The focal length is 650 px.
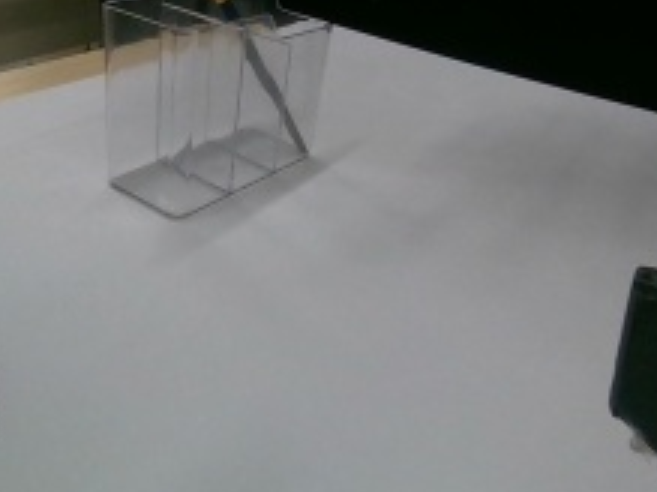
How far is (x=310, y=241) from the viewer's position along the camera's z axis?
0.342 metres

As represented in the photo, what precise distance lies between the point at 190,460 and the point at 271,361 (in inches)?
2.33

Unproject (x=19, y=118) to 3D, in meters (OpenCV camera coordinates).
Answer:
(-0.206, -0.086, 0.411)

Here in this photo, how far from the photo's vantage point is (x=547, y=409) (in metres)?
0.267

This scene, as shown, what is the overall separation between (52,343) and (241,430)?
0.278 feet

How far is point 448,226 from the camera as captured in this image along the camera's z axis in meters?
0.379

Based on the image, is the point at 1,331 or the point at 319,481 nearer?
the point at 319,481

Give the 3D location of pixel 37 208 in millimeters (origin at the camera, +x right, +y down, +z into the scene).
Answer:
(-154, -20, 327)

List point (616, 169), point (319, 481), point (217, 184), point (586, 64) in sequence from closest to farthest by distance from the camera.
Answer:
point (319, 481), point (217, 184), point (616, 169), point (586, 64)

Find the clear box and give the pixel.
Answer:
[214, 100]

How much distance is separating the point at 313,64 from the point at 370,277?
13.7cm

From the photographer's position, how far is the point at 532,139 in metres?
0.509

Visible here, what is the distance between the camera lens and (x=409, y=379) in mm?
268

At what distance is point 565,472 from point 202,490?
0.128m

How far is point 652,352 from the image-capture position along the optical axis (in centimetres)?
8.0

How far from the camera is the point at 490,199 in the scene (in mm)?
416

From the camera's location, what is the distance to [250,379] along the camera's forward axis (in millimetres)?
251

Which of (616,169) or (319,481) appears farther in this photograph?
(616,169)
